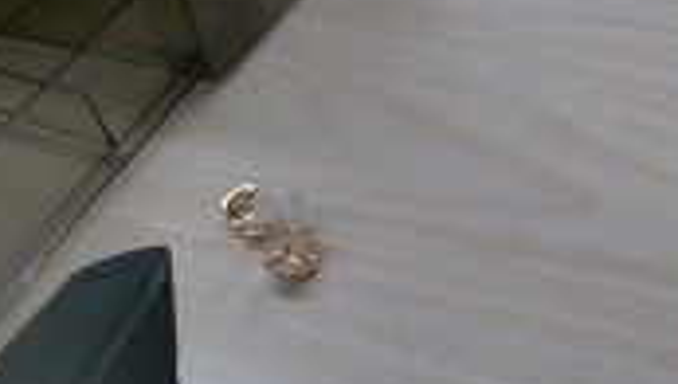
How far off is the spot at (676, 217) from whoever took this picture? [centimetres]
around 17.1 centimetres
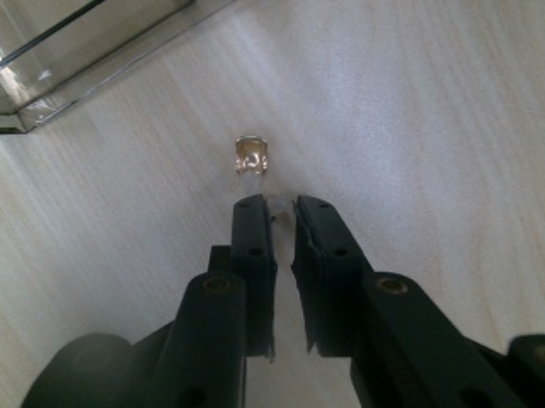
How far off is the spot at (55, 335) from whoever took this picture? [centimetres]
around 12.3 centimetres
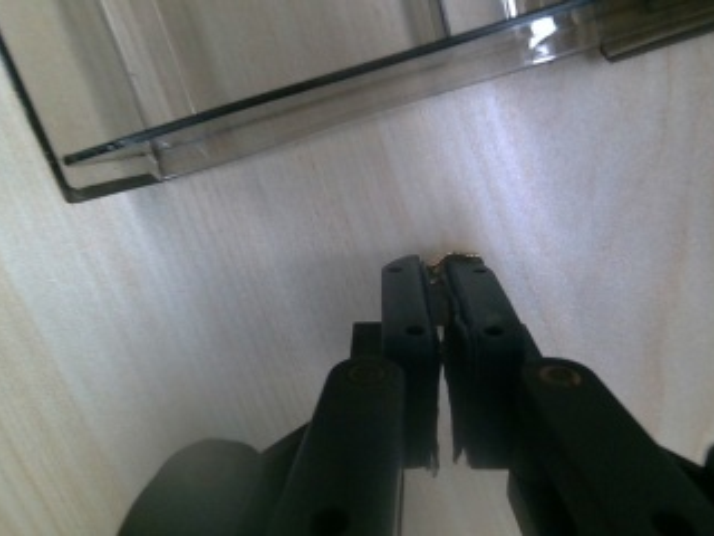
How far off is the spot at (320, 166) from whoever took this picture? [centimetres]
around 10.5 centimetres
